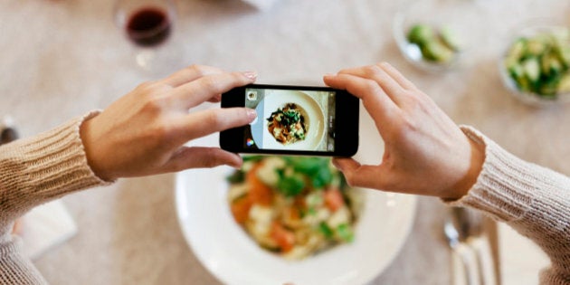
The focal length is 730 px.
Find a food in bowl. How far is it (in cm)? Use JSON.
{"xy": [294, 204], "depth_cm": 78.0}
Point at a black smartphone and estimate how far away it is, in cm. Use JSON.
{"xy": [294, 120], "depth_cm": 62.8}
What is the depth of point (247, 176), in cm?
78.5
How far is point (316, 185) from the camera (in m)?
0.76
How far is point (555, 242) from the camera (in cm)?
63.9
